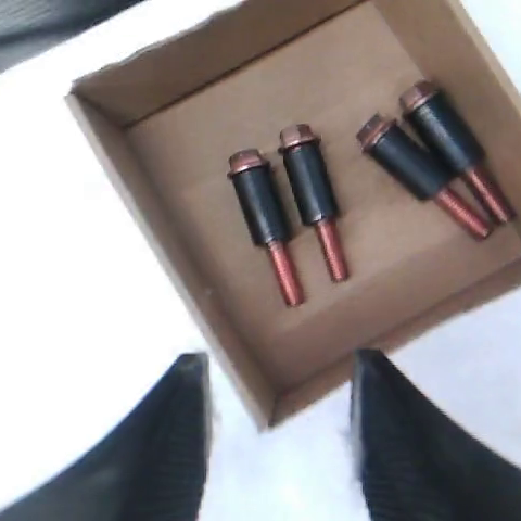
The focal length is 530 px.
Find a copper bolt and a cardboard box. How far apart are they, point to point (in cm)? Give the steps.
Copper bolt: at (452, 203), depth: about 23.8 cm
Cardboard box: at (164, 114), depth: about 24.5 cm
Offset in the image plane: about 13.5 cm
Depth offset = 24.5 - 23.8 = 0.7 cm
Total distance = sqrt(offset in the image plane^2 + depth offset^2) = sqrt(13.5^2 + 0.7^2) = 13.5 cm
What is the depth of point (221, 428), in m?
0.23
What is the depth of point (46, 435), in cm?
23.4
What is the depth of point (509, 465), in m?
0.07
